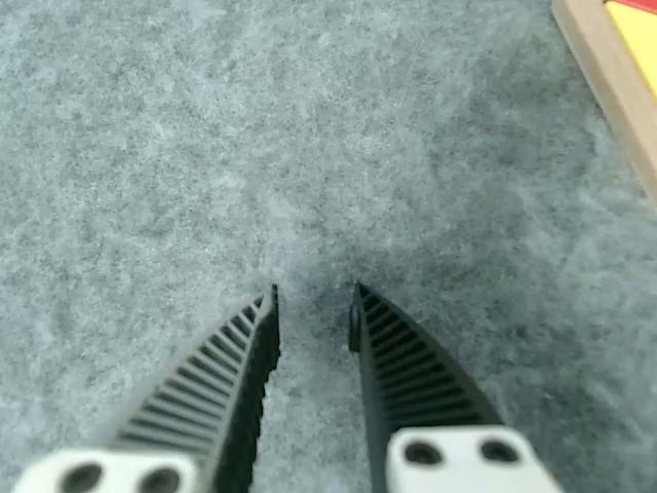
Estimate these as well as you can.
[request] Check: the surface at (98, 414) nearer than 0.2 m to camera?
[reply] Yes
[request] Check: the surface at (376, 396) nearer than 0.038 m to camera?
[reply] No
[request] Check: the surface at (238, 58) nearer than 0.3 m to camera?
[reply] Yes
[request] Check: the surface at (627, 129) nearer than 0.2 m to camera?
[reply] Yes
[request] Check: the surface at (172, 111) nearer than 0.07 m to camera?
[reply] No
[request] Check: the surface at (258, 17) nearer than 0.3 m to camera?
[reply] Yes
